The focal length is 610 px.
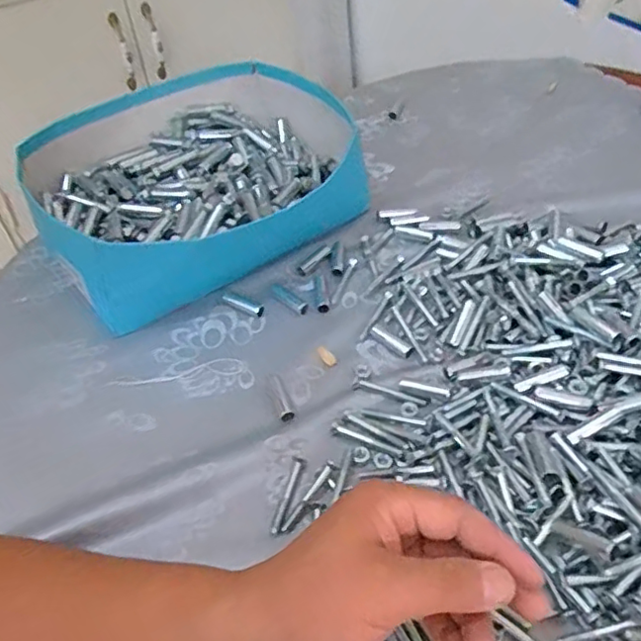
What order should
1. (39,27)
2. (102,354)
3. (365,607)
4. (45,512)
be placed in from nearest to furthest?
(365,607), (45,512), (102,354), (39,27)

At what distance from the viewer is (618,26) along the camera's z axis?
2.635 ft

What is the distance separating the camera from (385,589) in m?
0.264

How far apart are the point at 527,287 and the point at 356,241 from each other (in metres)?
0.167

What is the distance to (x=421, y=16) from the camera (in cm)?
126.9

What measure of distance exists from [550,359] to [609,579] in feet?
0.545

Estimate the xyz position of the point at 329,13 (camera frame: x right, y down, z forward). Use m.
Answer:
(0.020, -0.648, 1.307)

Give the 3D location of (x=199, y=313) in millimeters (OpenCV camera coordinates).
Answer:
(-106, -6, 535)

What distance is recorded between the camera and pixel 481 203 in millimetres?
621

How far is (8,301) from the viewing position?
0.563 metres

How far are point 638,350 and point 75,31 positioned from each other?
1.071 meters

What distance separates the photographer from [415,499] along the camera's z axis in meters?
0.292

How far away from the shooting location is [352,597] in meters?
0.264

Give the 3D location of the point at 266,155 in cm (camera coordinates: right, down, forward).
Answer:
(-5.5, -16.8, 62.9)

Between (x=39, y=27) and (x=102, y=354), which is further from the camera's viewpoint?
(x=39, y=27)

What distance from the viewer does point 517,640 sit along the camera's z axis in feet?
1.128

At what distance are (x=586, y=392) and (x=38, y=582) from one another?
0.368 meters

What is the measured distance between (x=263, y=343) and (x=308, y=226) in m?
0.123

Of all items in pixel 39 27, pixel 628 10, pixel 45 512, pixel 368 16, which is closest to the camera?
pixel 45 512

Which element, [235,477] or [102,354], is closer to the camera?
[235,477]

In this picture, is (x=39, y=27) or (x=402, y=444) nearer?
(x=402, y=444)

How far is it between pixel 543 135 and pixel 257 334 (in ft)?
1.375

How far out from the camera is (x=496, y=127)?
713 mm
